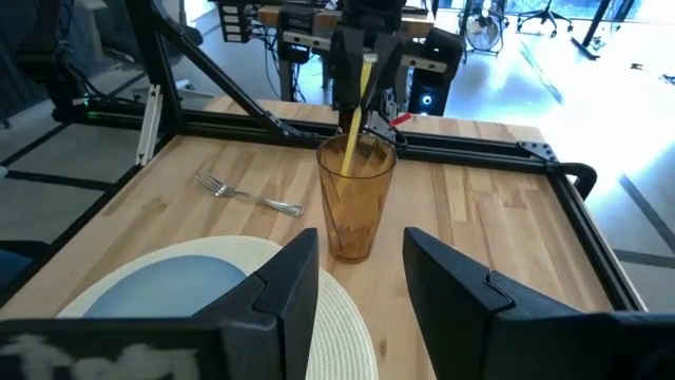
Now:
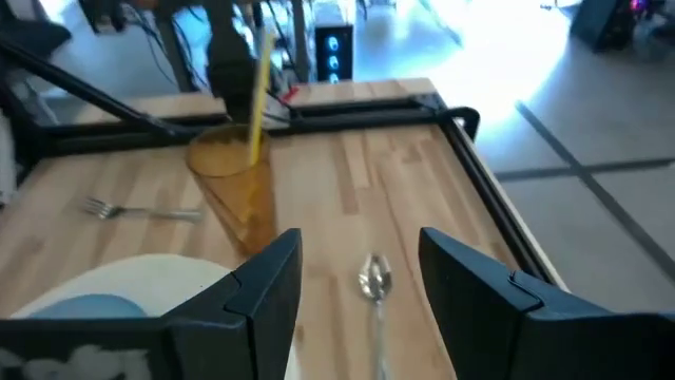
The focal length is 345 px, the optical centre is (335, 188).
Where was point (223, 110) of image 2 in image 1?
[335, 122]
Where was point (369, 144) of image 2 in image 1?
[471, 181]
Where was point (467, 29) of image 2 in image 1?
[571, 89]
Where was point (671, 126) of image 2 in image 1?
out of view
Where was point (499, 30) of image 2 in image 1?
[610, 95]
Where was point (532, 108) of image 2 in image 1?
[638, 185]
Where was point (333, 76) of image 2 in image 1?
[423, 111]
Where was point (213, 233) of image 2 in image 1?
hidden
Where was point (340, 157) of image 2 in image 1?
[439, 188]
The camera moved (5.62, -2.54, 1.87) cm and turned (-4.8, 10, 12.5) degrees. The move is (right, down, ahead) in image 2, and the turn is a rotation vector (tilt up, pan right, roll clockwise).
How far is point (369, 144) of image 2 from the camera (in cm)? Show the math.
In image 1: (471, 181)
Lens distortion: small
Corrected for the turn = (471, 181) rotated by (4.8, -10, -12.5) degrees = (399, 131)
Parallax in x = 399 - 369 = 30 px
Pixels from centre = 399 - 335 = 64 px
Depth = (focal length * move right - pixels from centre * move ahead) / parallax = (345 * 5.62 - 64 * 1.87) / 30 = (1938.9 - 119.68) / 30 = 1819.22 / 30 = 60.6 cm
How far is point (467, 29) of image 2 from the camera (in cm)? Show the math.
In image 1: (571, 89)
Lens distortion: small
Corrected for the turn = (571, 89) rotated by (4.8, -10, -12.5) degrees = (470, 27)
Parallax in x = 470 - 467 = 3 px, too small to triangulate
Depth: about 323.4 cm
